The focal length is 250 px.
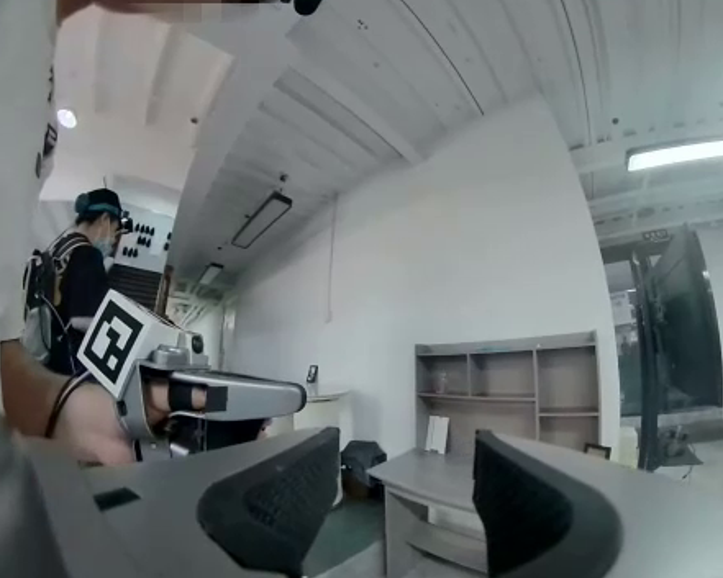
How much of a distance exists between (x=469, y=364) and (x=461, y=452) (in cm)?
52.9

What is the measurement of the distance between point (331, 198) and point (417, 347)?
192.6cm

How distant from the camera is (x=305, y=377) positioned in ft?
7.562

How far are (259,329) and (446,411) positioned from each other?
2847mm

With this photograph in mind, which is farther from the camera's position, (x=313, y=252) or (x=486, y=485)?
(x=313, y=252)

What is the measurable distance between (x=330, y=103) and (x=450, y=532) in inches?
107.99

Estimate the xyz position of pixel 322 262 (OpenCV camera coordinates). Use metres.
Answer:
(-0.386, -0.257, 2.454)

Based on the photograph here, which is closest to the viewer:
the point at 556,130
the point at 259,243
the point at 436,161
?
the point at 556,130

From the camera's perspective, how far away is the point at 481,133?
1.424 metres

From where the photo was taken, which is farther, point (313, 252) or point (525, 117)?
point (313, 252)

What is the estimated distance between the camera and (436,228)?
5.016 ft

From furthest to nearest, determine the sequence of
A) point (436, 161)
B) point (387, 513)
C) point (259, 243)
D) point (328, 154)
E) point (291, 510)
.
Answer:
1. point (259, 243)
2. point (328, 154)
3. point (436, 161)
4. point (387, 513)
5. point (291, 510)

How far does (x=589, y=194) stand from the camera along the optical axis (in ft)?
6.184

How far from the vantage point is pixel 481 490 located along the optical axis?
0.067 m

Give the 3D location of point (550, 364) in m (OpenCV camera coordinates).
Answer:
(0.846, 0.337, 0.885)

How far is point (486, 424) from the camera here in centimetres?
103.6

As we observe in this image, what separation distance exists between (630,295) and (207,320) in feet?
27.871

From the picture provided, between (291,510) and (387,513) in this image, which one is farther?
(387,513)

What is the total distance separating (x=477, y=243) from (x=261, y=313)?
3008 mm

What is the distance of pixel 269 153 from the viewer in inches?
80.42

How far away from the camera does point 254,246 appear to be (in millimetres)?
3677

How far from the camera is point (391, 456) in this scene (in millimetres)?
1417

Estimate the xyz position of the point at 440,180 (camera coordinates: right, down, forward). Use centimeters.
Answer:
(52.1, -76.2, 159.7)
